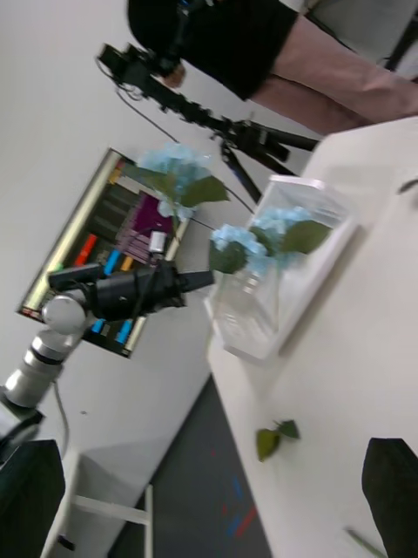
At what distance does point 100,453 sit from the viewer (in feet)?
9.398

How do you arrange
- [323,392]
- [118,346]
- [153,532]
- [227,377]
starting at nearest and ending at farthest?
[323,392] < [227,377] < [118,346] < [153,532]

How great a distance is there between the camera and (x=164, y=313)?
254.4 cm

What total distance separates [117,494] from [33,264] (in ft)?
7.202

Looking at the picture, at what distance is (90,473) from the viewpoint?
9.555 ft

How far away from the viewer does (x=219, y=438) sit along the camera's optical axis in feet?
7.571

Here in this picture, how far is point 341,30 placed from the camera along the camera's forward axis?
2356 mm

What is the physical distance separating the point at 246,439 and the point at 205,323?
1.975 m

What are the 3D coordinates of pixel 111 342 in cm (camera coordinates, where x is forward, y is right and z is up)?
(190.1, -51.5, -34.4)

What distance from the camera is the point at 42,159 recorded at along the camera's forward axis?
220.8 cm

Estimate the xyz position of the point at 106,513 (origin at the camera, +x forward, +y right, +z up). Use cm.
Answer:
(268.5, -77.7, -185.4)

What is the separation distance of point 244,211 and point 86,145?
113.9cm

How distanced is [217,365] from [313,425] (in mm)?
453

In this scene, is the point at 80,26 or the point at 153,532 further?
the point at 153,532

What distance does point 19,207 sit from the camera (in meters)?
2.249

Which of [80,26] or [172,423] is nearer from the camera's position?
[80,26]

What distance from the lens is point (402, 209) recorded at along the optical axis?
55.8 cm

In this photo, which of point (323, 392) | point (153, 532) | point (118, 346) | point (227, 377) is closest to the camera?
point (323, 392)

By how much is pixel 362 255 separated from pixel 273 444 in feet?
1.184

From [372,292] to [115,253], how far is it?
1.805 metres

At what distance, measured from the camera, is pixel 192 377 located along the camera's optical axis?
2.804 metres

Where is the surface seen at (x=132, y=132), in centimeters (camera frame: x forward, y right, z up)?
(226.4, -47.7, 97.8)

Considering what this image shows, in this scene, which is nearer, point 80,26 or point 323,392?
point 323,392
